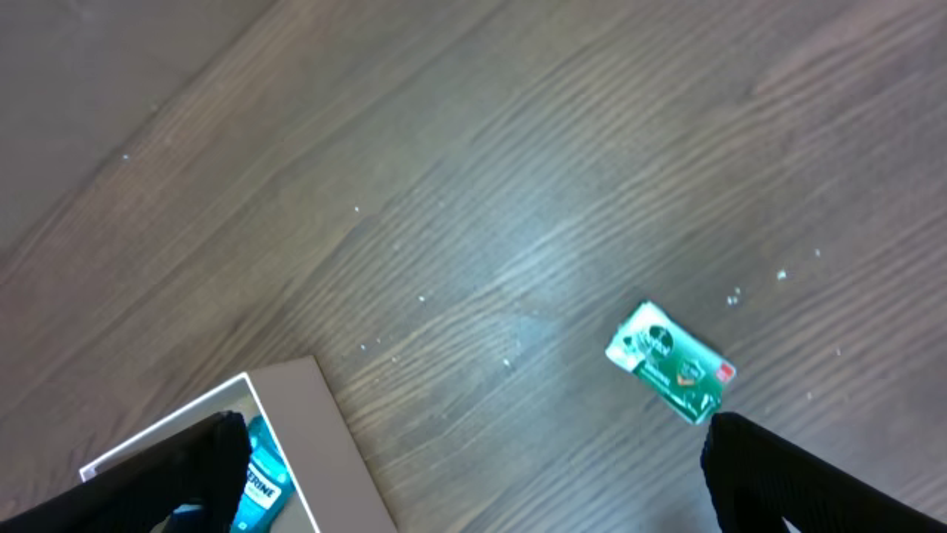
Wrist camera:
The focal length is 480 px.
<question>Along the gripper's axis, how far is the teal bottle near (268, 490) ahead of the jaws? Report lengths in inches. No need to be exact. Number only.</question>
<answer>9</answer>
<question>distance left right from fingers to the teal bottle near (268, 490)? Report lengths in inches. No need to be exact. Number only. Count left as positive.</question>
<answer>7</answer>
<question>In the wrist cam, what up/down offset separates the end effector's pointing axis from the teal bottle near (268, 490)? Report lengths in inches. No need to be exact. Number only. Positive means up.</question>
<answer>-12</answer>
